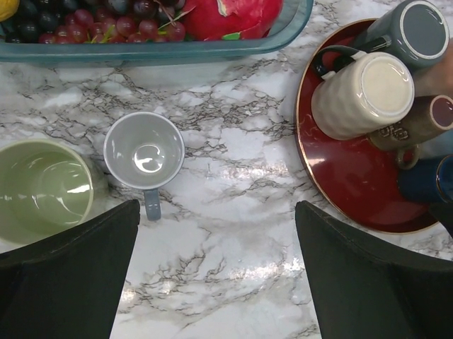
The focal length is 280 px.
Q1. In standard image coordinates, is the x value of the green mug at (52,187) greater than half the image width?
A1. No.

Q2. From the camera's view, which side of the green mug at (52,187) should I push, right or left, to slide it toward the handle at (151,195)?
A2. Left.

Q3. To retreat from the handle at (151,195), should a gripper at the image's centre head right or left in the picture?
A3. Right.

